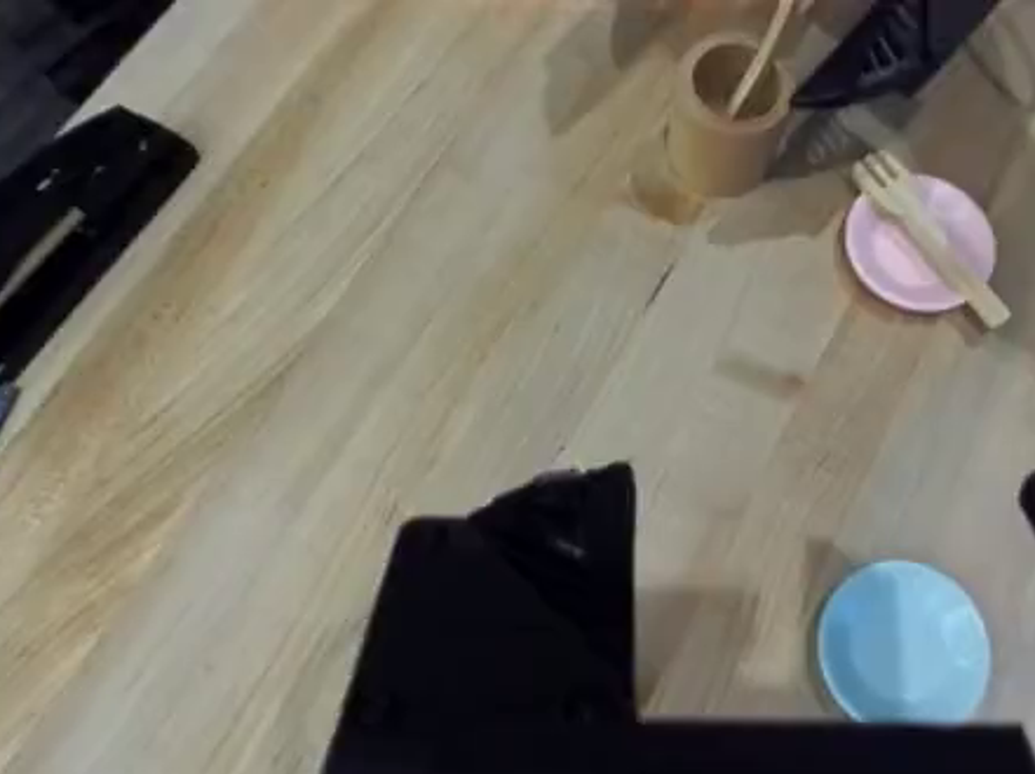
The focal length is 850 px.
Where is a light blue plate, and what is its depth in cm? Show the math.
Pixel: (904, 641)
Endpoints: (817, 641), (989, 641)
Apparent size = 989 − 817 = 172 px
True size ≈ 7.9 cm
Depth = focal length × true size / apparent size = 850 × 7.9 / 172 = 39.0 cm
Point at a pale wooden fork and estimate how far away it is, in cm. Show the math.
Pixel: (883, 177)
Endpoints: (866, 158), (1006, 319)
Apparent size = √((1006 − 866)² + (319 − 158)²) = 213 px
True size ≈ 11.2 cm
Depth = focal length × true size / apparent size = 850 × 11.2 / 213 = 44.7 cm
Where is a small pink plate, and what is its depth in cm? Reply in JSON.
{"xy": [893, 270], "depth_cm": 44.8}
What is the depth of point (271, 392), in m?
0.415
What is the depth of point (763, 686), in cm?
39.0
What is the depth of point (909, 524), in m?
0.415
